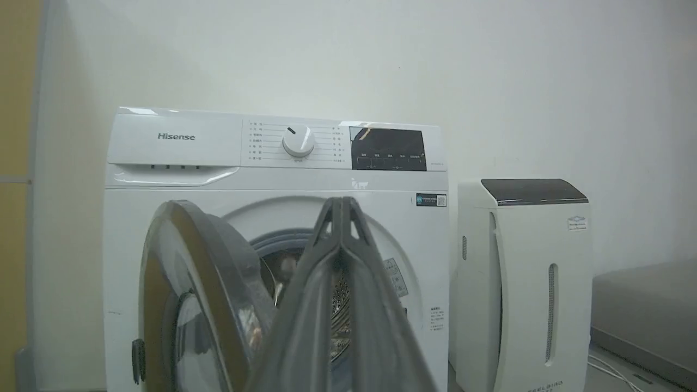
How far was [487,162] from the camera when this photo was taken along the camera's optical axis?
111.5 centimetres

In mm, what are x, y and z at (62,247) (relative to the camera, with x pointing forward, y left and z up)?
(816, 912, -192)

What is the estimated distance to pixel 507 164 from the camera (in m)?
1.133

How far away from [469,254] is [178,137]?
2.883 feet

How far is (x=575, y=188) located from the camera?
823 millimetres

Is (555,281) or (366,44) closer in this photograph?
(555,281)

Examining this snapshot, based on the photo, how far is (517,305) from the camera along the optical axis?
75.2 centimetres

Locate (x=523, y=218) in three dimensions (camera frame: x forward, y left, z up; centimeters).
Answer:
(75.4, -51.2, -8.8)

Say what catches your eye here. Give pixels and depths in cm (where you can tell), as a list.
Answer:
- machine (174,142): 43.6 cm
- door (179,256)

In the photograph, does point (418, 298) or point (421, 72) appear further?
point (421, 72)

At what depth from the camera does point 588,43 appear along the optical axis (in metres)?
1.208

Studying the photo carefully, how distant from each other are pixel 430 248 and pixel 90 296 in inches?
42.65

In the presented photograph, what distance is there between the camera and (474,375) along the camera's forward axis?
0.861 meters

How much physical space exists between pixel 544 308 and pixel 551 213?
289 mm

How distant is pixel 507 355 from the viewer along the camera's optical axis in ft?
2.486

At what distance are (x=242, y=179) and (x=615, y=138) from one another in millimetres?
1724

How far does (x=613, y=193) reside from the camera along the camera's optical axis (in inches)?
49.09

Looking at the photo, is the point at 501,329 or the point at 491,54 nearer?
the point at 501,329
